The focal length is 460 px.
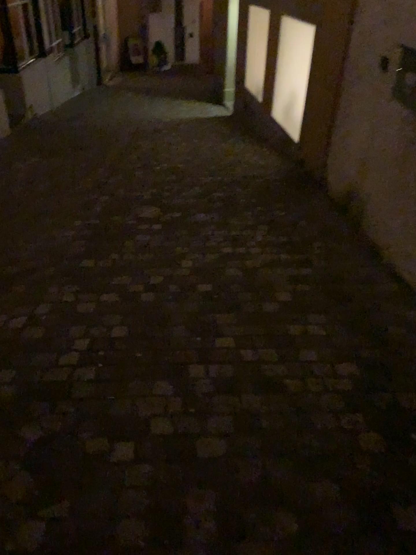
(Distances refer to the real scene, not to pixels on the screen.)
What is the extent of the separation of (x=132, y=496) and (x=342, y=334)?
123 centimetres

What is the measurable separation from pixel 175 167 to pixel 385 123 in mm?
2468

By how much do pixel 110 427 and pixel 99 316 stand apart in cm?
74

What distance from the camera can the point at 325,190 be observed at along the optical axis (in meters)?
4.14

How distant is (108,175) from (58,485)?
3.46m

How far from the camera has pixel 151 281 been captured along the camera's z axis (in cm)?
258

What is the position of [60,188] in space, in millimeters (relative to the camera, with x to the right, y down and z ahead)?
(-1270, -718, 3990)

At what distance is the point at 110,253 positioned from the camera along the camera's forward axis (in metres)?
2.89

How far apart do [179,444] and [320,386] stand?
63cm

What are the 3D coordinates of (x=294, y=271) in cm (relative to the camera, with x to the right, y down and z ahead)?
(52, 0, 274)

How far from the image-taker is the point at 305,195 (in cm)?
407

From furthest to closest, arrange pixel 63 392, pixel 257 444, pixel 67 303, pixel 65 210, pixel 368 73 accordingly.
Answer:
pixel 65 210, pixel 368 73, pixel 67 303, pixel 63 392, pixel 257 444

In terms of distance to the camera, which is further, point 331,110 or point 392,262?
point 331,110

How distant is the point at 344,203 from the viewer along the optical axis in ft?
11.5

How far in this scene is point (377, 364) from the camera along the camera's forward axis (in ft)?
6.48

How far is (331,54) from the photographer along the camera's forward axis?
4.13 m

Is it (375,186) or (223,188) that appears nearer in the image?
(375,186)

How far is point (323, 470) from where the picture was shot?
4.90 ft

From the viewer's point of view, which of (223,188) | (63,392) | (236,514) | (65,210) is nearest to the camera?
(236,514)

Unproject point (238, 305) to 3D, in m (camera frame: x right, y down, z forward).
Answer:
(0.16, 0.18, 2.38)

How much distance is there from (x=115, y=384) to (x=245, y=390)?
51cm

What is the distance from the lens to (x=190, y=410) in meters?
1.71

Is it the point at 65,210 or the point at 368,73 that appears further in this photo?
the point at 65,210
